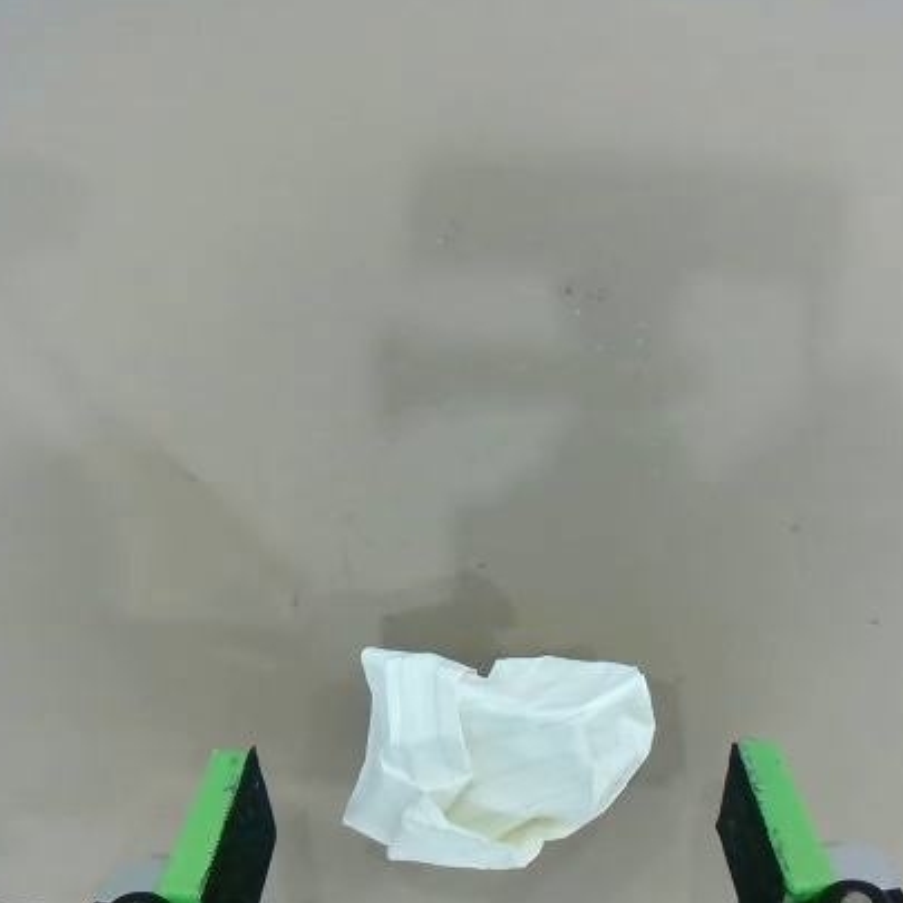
(1) 0.07 m of clearance, enough for the crumpled paper at 502,759?
Solution: yes
